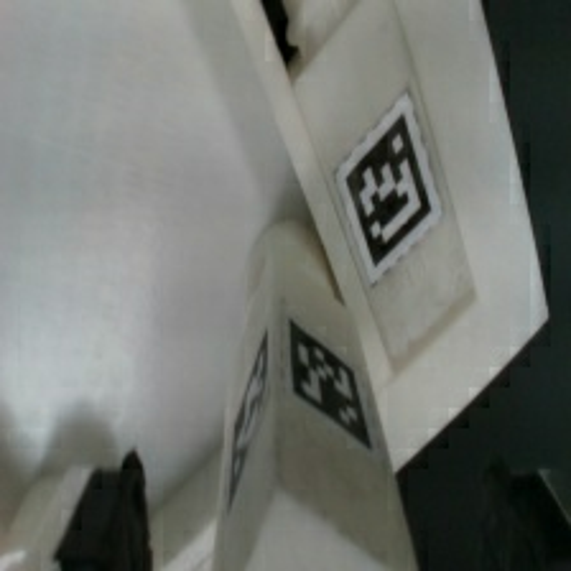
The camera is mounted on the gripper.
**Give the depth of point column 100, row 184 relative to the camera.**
14.2 centimeters

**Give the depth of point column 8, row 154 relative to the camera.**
13.7 centimeters

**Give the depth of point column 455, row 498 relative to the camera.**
18.9 centimeters

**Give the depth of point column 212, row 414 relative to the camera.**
16.6 centimeters

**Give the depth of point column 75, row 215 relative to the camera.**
14.4 centimeters

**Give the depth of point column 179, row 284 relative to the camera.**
15.3 centimeters

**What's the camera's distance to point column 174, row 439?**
16.8 centimeters

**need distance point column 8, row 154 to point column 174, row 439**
8.4 centimeters

